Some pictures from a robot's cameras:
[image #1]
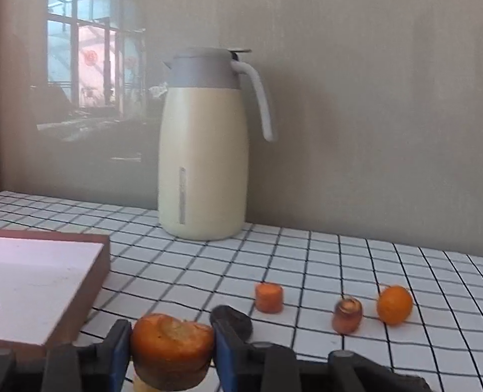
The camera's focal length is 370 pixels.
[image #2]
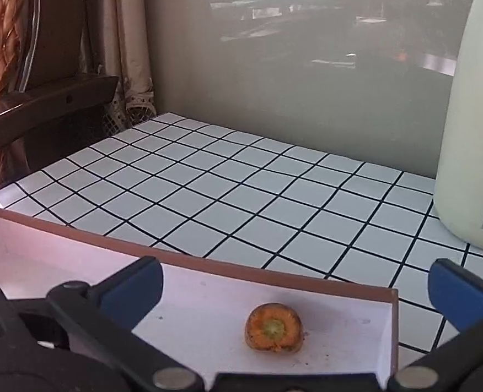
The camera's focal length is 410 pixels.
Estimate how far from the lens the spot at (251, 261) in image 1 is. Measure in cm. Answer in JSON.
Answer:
{"result_cm": 47.7}
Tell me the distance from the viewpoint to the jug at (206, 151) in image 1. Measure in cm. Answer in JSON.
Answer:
{"result_cm": 50.1}
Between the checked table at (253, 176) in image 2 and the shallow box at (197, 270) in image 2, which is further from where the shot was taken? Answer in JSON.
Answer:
{"result": "checked table"}
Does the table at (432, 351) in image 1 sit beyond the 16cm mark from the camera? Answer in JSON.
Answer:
{"result": true}
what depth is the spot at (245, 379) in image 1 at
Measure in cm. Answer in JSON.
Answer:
{"result_cm": 9.0}
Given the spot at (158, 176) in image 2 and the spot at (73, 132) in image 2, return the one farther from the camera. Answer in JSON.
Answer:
{"result": "spot at (73, 132) in image 2"}
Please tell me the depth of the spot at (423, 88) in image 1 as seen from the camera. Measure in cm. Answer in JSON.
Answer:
{"result_cm": 53.8}
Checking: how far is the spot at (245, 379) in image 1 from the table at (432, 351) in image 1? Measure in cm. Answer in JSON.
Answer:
{"result_cm": 30.2}
